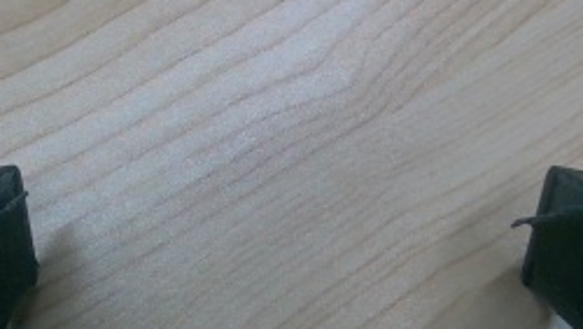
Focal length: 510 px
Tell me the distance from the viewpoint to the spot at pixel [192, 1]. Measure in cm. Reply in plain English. Looking through the camera, the spot at pixel [192, 1] is about 12.6 cm away.
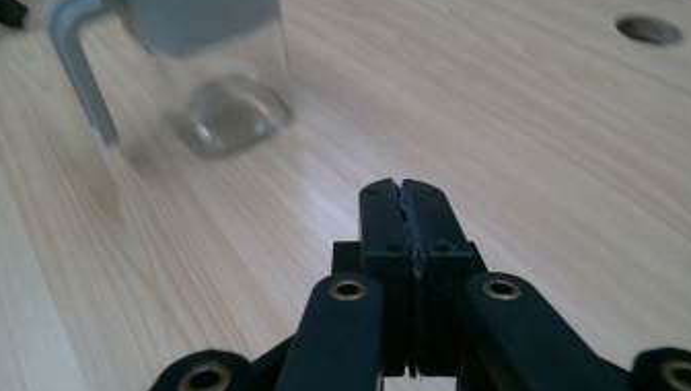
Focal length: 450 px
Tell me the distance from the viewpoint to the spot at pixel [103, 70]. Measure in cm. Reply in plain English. Looking through the camera, the spot at pixel [103, 70] is about 32.9 cm away.
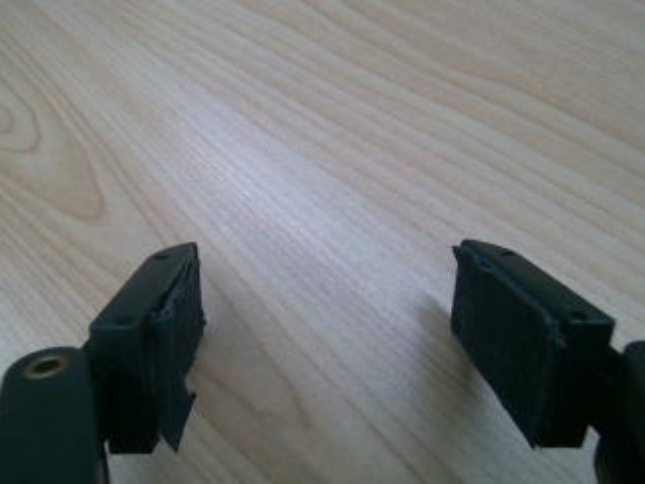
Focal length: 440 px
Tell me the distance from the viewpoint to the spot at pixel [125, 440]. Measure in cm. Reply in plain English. Looking through the camera, the spot at pixel [125, 440] is about 6.4 cm away.
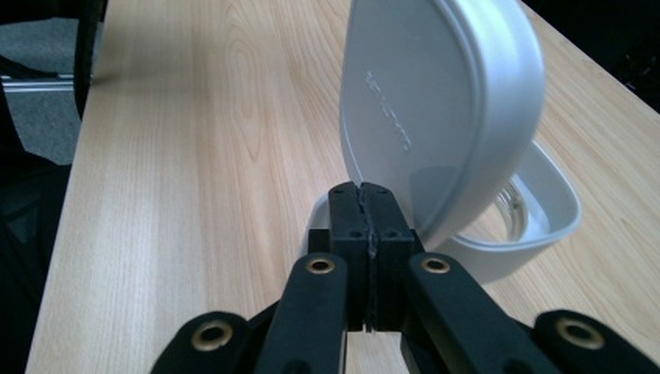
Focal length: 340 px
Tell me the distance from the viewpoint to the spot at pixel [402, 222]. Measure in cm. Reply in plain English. Looking through the camera, the spot at pixel [402, 222] is about 8.7 cm away.
